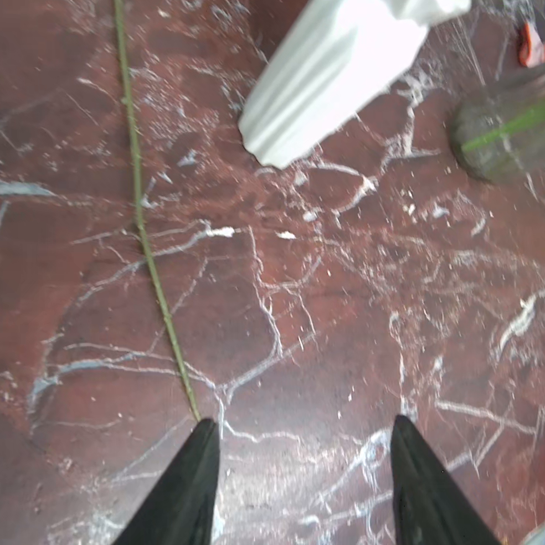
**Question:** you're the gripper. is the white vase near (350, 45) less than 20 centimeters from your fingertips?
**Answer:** Yes

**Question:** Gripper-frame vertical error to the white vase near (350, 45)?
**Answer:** 7.7 centimeters up

